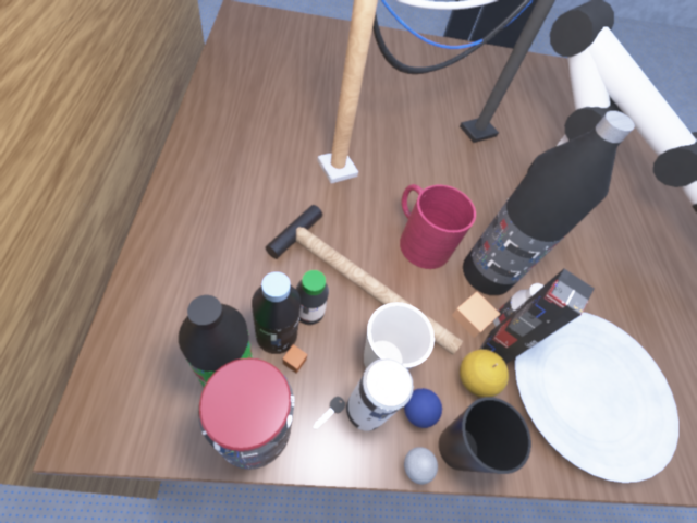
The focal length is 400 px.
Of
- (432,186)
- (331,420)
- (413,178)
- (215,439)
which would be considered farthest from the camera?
(413,178)

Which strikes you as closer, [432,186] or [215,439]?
[215,439]

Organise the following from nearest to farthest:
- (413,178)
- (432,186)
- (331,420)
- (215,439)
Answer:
(215,439) → (331,420) → (432,186) → (413,178)

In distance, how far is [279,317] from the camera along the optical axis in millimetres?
459

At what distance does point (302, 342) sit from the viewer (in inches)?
22.20

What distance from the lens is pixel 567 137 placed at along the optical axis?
27.83 inches

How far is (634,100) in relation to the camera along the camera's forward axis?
63.4 centimetres

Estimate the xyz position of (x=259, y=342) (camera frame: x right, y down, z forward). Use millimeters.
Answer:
(-118, 108, 535)

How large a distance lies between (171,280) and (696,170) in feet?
2.679

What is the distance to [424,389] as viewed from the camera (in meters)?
0.515

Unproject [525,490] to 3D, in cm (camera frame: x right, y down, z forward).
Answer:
(22.2, 28.7, 50.5)

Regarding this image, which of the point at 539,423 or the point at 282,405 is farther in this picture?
the point at 539,423

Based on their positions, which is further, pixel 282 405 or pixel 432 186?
pixel 432 186

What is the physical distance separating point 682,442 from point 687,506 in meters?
0.081

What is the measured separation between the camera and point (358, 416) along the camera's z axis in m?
0.471

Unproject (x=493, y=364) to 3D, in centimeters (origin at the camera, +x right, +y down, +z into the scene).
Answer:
(18.9, 13.4, 52.5)

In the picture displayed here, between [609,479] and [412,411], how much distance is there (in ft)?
0.871

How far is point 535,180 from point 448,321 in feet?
0.795

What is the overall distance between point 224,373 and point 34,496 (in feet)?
3.750

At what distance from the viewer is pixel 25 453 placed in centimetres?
53.5

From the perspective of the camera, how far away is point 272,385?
383 mm

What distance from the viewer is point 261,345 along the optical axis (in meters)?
0.539

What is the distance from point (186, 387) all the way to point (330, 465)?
205mm
